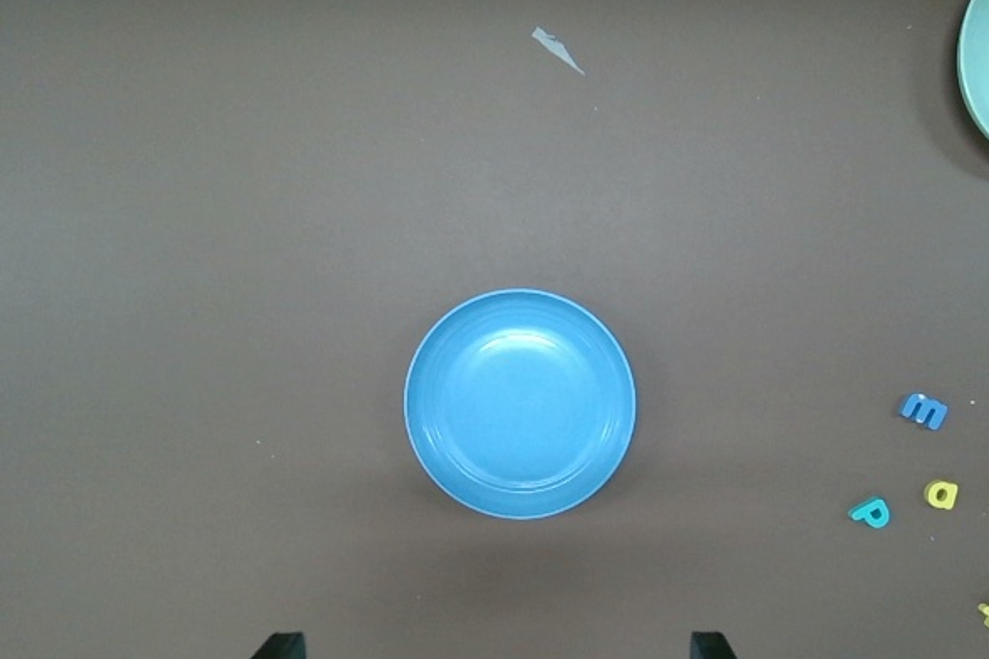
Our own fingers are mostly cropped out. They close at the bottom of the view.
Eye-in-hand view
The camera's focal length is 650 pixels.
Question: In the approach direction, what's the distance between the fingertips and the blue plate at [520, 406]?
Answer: Close to 414 millimetres.

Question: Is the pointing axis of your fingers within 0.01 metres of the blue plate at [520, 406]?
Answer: no

